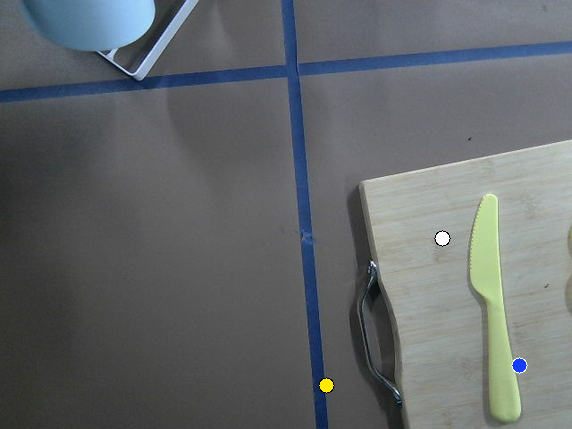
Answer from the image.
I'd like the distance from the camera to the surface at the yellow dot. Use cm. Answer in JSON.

{"answer_cm": 32.8}

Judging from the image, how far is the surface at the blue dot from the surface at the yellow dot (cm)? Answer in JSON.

{"answer_cm": 14.7}

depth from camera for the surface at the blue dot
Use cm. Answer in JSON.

{"answer_cm": 31.4}

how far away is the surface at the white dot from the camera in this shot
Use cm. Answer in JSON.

{"answer_cm": 31.4}

